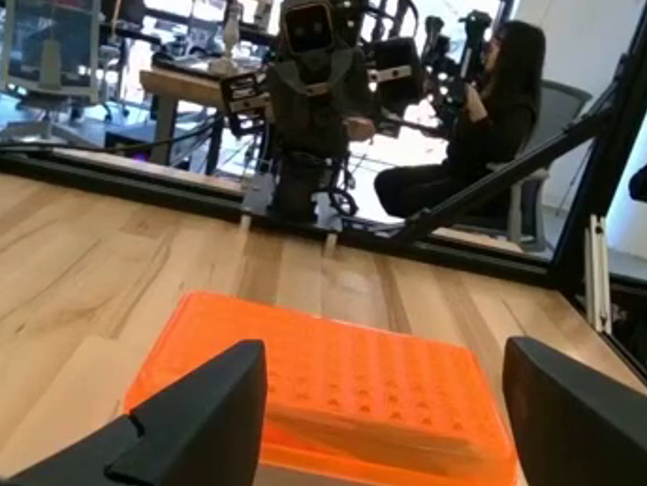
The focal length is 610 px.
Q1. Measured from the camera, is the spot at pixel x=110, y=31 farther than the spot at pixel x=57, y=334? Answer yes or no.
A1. yes

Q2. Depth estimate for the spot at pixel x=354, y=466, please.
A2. 305mm

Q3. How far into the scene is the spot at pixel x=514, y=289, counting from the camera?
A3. 768mm

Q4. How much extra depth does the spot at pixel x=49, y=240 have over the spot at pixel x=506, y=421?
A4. 140mm

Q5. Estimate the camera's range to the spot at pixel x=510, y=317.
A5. 672mm

